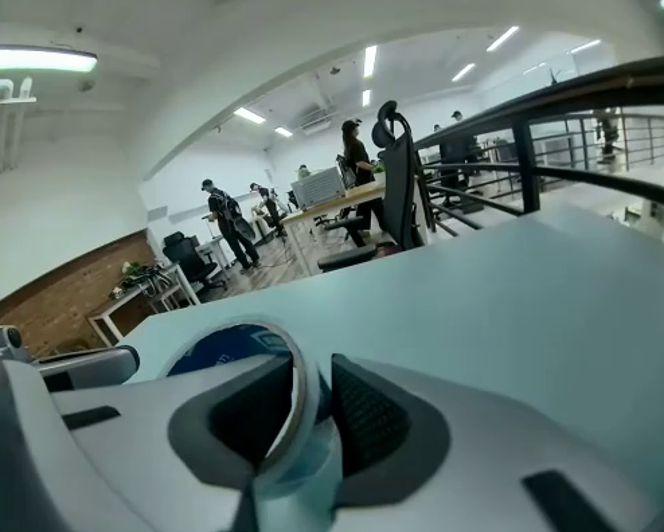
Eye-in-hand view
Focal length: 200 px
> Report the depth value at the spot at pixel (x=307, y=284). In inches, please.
15.5 in
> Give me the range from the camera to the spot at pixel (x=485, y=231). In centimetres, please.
33.0 cm
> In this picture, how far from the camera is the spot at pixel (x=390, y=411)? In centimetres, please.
6.3 cm
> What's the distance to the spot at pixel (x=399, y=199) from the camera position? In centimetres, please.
80.2 cm
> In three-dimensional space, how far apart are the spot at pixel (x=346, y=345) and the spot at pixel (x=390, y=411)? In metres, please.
0.161 m
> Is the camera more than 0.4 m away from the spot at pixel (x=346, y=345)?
no
